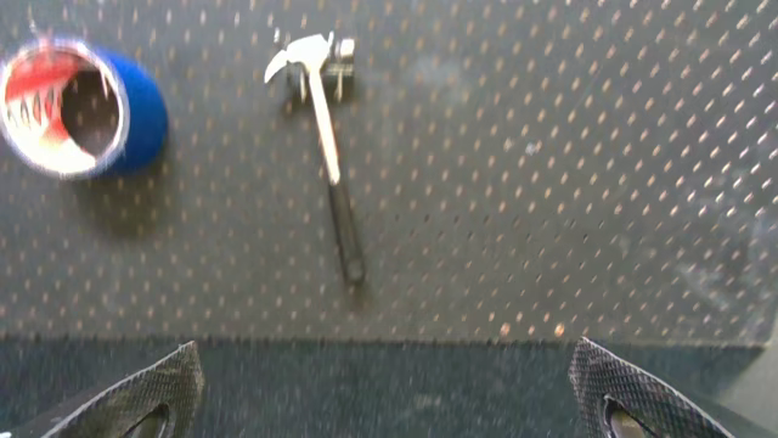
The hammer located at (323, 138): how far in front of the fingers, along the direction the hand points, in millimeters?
Still 232 mm.

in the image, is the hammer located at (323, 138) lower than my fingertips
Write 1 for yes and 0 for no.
0.

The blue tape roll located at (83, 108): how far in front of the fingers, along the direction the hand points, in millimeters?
Still 243 mm.

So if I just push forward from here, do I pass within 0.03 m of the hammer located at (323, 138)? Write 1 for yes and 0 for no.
0

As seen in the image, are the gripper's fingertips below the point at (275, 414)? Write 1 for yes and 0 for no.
0.

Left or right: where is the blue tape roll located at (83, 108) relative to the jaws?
From what I can see, left.

